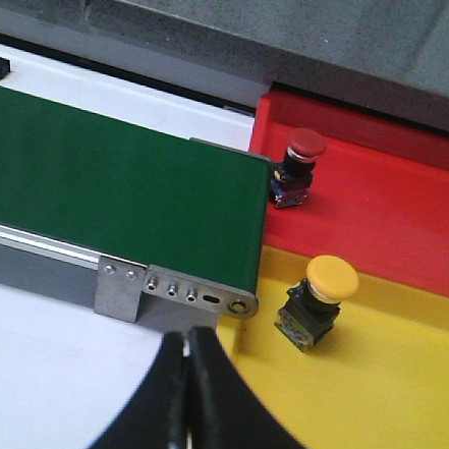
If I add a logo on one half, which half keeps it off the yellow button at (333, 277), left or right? left
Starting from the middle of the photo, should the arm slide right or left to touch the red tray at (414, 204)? right
